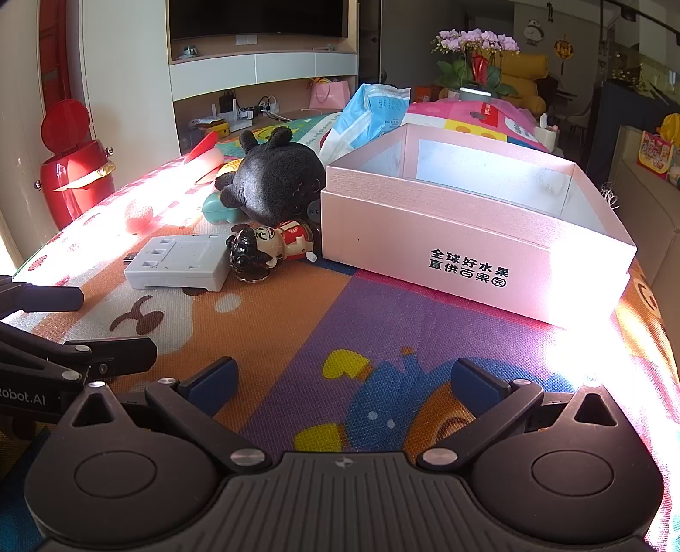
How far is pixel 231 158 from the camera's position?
443 mm

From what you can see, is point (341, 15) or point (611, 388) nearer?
point (611, 388)

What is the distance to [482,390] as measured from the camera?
0.329ft

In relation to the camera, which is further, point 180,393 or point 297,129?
point 297,129

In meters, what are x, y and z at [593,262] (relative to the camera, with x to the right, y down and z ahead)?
(0.143, -0.009, 0.143)

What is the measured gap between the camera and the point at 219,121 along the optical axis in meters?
1.680

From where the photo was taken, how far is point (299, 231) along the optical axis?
0.217 m

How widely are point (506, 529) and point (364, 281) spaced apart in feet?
0.597

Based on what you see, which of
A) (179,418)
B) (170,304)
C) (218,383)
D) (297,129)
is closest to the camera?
(179,418)

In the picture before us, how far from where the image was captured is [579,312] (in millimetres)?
161

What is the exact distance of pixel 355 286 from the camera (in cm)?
20.8

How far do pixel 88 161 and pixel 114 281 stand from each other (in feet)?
2.763

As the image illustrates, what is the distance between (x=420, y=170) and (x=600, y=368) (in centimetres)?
28.2

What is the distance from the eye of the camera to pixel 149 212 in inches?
10.80

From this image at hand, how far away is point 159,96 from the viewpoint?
3.955 ft

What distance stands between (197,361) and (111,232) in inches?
8.89

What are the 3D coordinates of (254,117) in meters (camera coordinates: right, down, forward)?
(-0.607, -1.124, 2.061)

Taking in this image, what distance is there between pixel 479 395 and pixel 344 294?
0.114 metres

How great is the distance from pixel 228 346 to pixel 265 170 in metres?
0.124

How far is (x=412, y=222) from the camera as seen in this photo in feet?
0.603

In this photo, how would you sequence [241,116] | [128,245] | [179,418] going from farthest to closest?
[241,116] → [128,245] → [179,418]

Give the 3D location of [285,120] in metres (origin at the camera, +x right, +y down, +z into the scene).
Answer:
(-0.382, -1.086, 2.066)

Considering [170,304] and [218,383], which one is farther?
[170,304]
